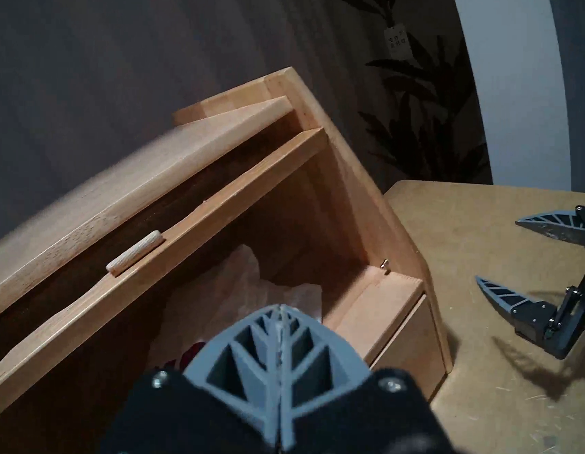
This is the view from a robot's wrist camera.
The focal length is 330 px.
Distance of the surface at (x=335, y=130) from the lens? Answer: 0.293 m
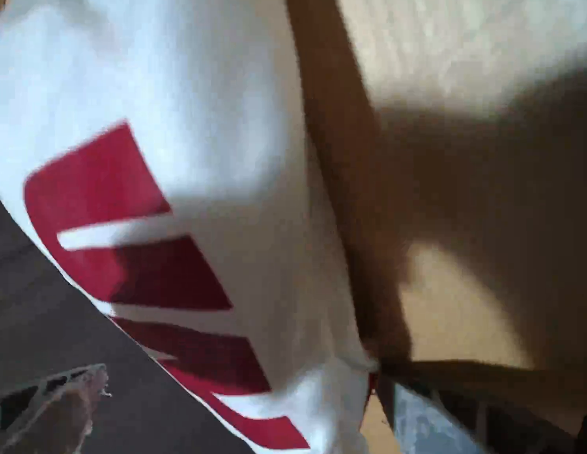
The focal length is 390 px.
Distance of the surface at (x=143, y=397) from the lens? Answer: 0.995 m
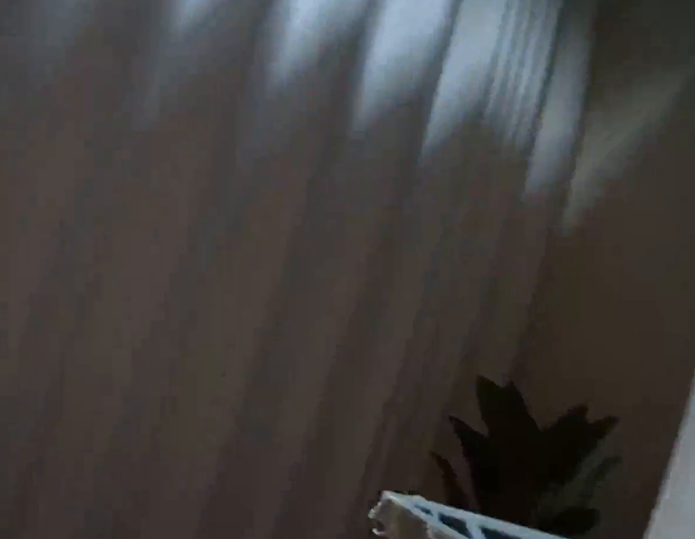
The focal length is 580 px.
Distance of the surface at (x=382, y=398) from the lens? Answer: 1.357 m
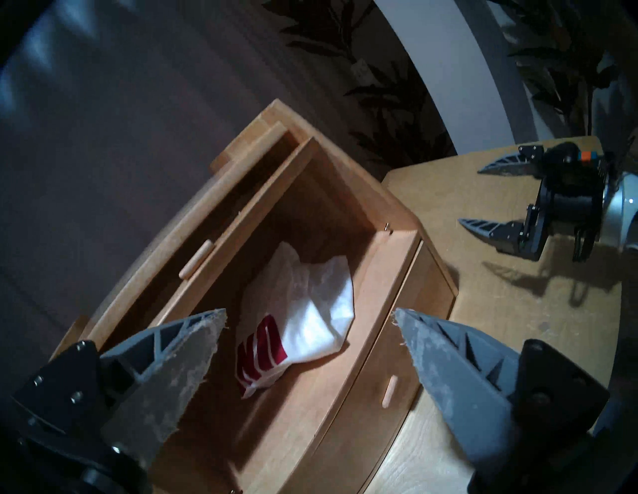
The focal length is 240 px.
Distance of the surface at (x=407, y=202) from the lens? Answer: 0.646 m
